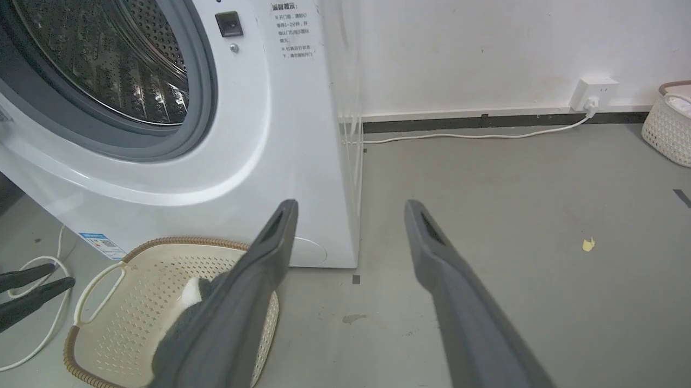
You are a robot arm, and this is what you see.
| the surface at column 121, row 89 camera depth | 49.5 cm |
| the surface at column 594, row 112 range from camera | 81.5 cm |
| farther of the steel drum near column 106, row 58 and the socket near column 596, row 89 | The socket |
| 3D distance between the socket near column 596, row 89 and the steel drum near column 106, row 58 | 121.4 cm |
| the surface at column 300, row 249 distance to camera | 51.2 cm |
